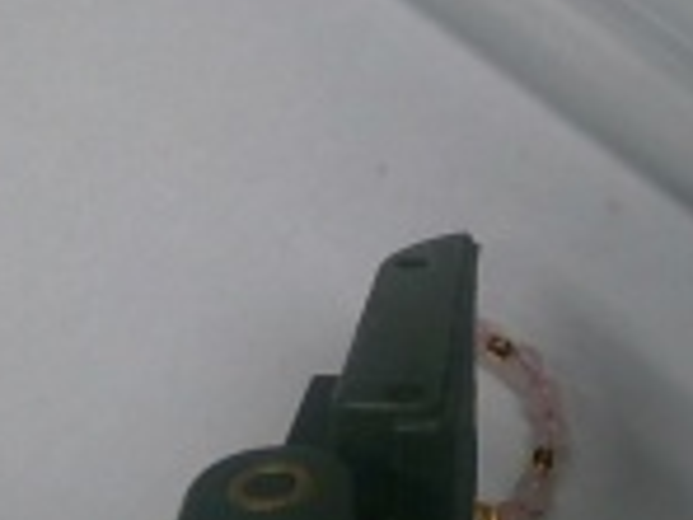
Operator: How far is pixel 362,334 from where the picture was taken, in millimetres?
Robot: 80
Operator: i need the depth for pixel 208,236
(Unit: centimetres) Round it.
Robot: 13
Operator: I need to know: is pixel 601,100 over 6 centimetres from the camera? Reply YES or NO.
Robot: YES.
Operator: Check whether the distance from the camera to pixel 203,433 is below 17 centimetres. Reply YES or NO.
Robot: YES.
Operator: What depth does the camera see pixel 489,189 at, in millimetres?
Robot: 127
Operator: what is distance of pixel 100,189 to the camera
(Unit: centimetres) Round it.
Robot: 13
